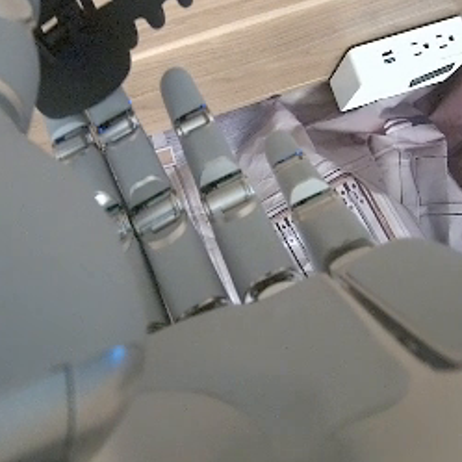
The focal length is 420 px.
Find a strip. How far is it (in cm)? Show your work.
Position in the image: (405, 62)
Edges: (392, 34), (410, 89)
Apparent size = sqrt((410 - 392)^2 + (89 - 34)^2) = 58 px
Actual size ≈ 6.8 cm
Depth = focal length * actual size / apparent size = 420 * 6.8 / 58 = 49.2 cm
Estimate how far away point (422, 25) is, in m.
0.47
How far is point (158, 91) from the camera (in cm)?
44.4
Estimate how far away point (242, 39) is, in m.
0.40
